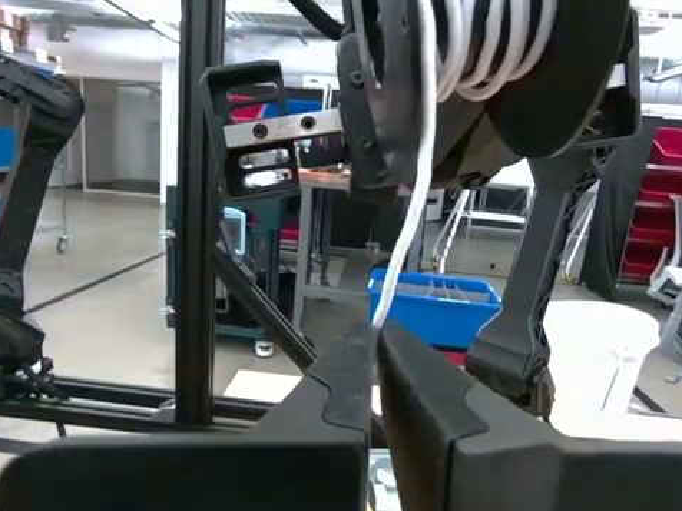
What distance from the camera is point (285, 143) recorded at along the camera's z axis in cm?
19.3

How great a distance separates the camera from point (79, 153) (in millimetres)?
5250

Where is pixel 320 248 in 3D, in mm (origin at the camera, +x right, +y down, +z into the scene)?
(-128, -43, 2830)

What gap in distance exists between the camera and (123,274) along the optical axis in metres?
3.508

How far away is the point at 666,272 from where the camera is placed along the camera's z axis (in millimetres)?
1748

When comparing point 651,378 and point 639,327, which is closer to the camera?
point 639,327

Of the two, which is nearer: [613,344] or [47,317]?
[613,344]

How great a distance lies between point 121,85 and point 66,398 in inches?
211.93

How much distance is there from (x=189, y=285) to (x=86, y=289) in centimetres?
310.1

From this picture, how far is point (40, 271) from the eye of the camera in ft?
11.203

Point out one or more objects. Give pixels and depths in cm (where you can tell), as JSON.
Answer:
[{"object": "white strand", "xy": [410, 228]}, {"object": "spool", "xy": [487, 70], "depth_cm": 8.8}]

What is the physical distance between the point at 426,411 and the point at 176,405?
1.694 ft

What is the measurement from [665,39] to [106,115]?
5.668 meters

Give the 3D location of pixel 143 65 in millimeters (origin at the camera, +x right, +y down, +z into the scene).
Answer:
(-2069, -2000, 4809)

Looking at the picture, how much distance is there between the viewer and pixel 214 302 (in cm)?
50.1

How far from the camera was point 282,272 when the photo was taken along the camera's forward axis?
8.556 ft

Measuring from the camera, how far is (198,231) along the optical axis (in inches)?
18.80

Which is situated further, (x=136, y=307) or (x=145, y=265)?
(x=145, y=265)
